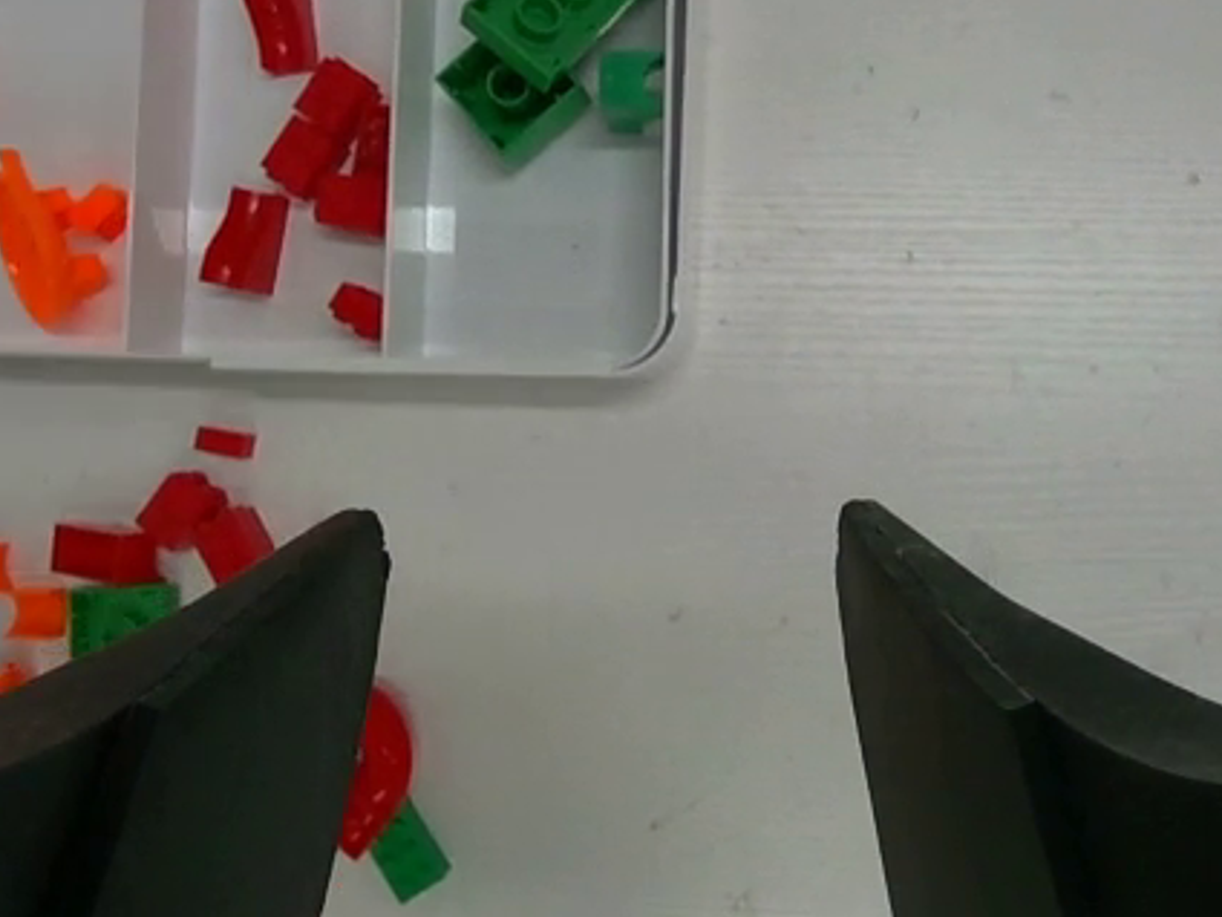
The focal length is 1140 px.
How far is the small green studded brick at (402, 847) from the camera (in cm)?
33.4
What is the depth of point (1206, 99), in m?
0.340
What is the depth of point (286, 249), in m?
0.361
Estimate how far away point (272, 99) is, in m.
0.363
